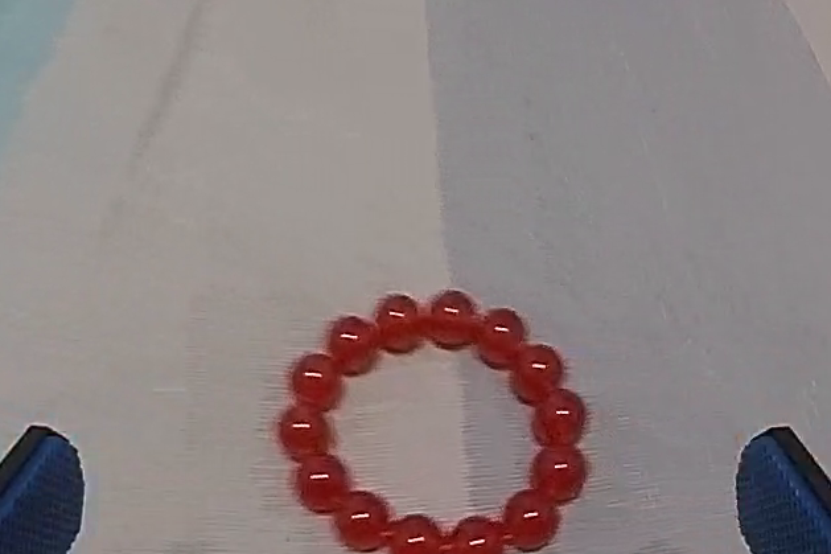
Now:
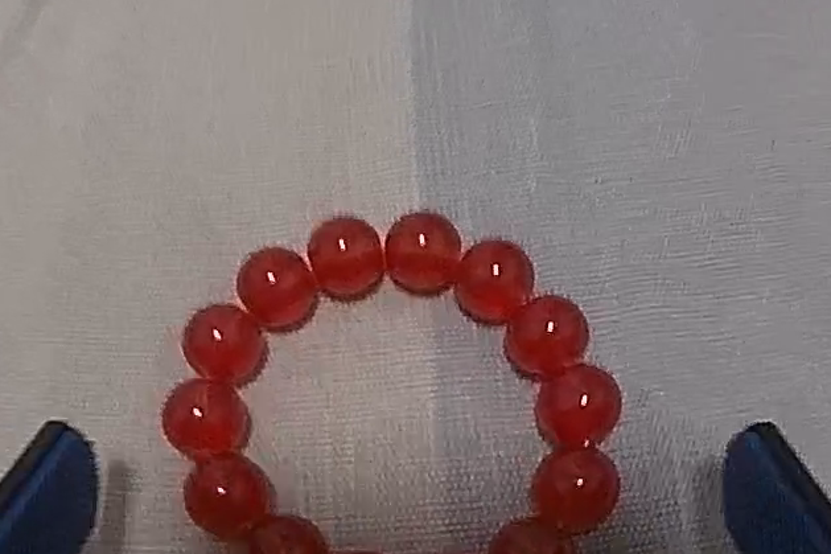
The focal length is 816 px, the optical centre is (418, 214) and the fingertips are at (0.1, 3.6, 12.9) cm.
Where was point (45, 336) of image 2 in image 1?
[180, 384]
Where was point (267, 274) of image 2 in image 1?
[344, 334]
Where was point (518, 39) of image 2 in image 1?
[520, 164]
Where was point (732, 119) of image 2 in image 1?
[681, 218]
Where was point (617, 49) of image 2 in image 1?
[594, 169]
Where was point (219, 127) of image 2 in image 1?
[304, 234]
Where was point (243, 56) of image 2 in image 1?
[318, 180]
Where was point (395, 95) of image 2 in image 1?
[430, 209]
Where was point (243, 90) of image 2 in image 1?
[319, 206]
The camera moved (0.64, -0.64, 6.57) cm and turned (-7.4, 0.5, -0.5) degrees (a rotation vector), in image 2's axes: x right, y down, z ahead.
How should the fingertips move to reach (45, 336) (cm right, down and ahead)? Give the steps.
In image 1: (180, 384)
Lens distortion: too large to triangulate
Depth ≈ 14.1 cm
Right of the camera ≈ -7.0 cm
Down from the camera ≈ 2.3 cm
Offset = (right, down, depth) - fingertips = (-7.0, 2.3, 14.1) - (0.1, 3.6, 12.9) = (-7.1, -1.3, 1.2) cm
Between the fingers? no
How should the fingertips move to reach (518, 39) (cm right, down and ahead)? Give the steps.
In image 1: (520, 164)
Lens distortion: too large to triangulate
Depth ≈ 17.8 cm
Right of the camera = (x - centre x) × depth / focal length = (518 - 418) × 17.8 / 816 = 2.2 cm
Down from the camera = (y - centre y) × depth / focal length = (39 - 214) × 17.8 / 816 = -3.8 cm
Offset = (right, down, depth) - fingertips = (2.2, -3.8, 17.8) - (0.1, 3.6, 12.9) = (2.1, -7.4, 4.9) cm
Between the fingers? no
